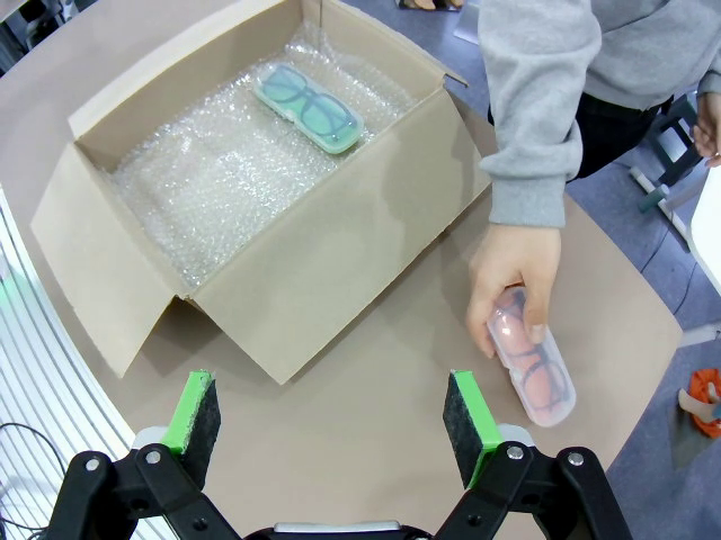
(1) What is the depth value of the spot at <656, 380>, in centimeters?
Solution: 43.9 cm or so.
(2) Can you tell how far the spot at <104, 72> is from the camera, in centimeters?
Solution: The spot at <104, 72> sits about 51.7 cm away.
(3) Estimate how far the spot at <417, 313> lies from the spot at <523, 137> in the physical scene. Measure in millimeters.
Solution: About 216 mm, straight-line.
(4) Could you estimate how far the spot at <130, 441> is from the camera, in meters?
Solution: Roughly 0.377 m.
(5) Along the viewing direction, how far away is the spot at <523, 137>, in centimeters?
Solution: Estimated at 31.5 cm.
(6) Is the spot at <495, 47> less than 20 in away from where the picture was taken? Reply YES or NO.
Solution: YES
